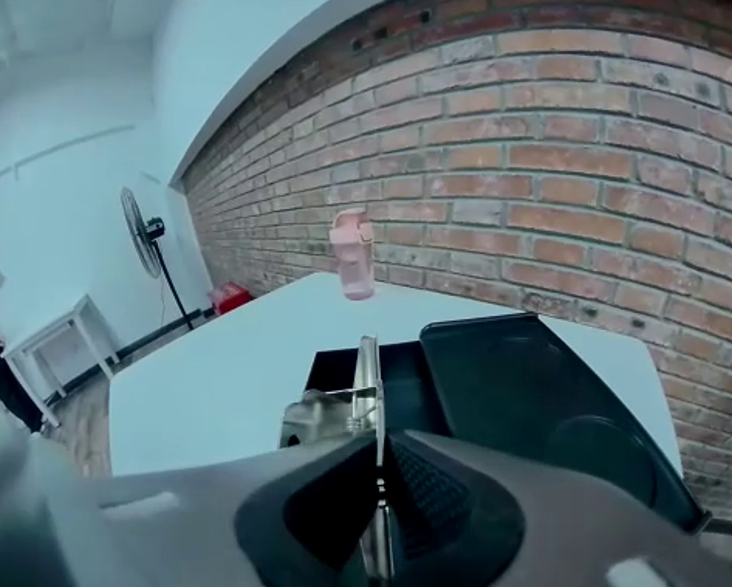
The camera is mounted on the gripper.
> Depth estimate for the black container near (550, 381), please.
approx. 15.4cm
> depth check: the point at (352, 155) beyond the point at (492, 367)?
yes
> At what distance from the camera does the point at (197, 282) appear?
approx. 244.1cm
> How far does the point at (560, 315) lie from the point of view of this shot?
approx. 42.4cm
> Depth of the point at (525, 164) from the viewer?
approx. 37.7cm
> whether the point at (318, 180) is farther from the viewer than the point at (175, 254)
no
